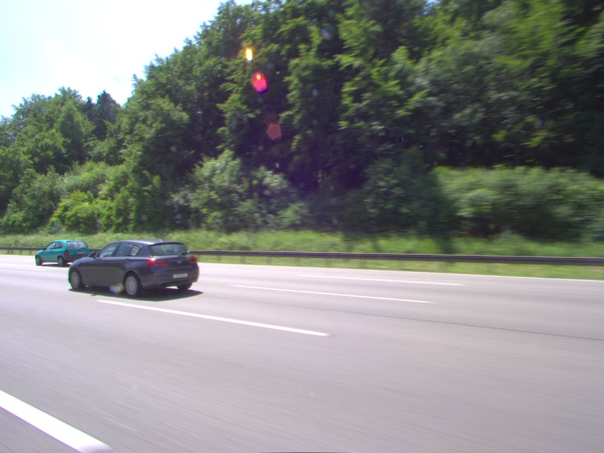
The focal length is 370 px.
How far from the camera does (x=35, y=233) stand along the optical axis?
46505 millimetres

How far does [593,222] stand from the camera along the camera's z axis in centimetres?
1822

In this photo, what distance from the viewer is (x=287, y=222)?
91.2 ft

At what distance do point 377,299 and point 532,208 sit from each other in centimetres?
1504

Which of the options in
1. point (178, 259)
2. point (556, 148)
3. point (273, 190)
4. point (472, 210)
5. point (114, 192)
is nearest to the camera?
point (178, 259)

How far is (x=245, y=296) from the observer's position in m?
9.25

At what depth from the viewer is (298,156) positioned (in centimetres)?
3095

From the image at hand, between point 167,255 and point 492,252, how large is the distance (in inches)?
639

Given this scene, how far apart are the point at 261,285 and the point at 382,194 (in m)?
14.7

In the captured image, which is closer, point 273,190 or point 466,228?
point 466,228

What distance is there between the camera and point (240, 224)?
3010 cm

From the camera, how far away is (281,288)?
11.1 m

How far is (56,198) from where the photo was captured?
5065cm

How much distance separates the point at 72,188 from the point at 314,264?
45394 millimetres

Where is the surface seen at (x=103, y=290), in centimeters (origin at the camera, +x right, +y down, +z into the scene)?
(-547, 169, 1017)

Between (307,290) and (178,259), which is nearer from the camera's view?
(178,259)

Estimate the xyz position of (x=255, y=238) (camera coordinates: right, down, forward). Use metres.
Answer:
(-3.42, 0.86, 27.22)

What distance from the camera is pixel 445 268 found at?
669 inches

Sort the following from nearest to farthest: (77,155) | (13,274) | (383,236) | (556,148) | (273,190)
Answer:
1. (13,274)
2. (383,236)
3. (556,148)
4. (273,190)
5. (77,155)

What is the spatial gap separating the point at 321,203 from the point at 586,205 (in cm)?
1563

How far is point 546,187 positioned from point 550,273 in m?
4.89

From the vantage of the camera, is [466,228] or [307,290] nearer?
[307,290]

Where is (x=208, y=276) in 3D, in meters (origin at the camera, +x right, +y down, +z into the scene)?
(-2.31, 1.19, 9.18)
